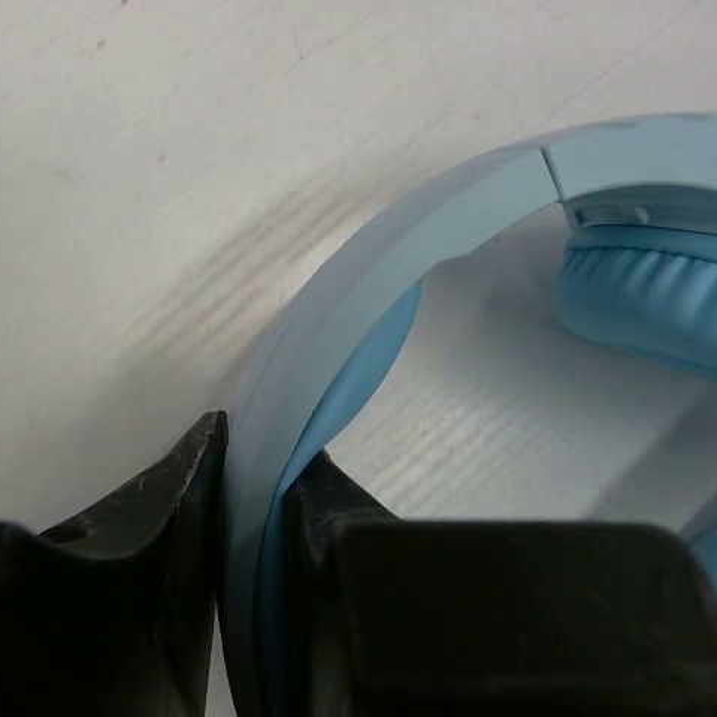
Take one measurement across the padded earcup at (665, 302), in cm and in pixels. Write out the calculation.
Real size ≈ 2.6 cm
Edges: (658, 359), (676, 231)
Size in the image = √((676 - 658)² + (359 - 231)²) = 129 px
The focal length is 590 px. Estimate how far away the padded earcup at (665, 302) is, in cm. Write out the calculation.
Depth = focal length × real size / size in the image = 590 × 2.6 / 129 = 11.9 cm
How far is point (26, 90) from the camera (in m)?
0.15
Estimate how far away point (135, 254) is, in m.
0.15
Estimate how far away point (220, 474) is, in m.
0.11
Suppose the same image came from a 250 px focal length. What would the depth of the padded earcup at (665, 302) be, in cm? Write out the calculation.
Depth = focal length × real size / size in the image = 250 × 2.6 / 129 = 5.0 cm
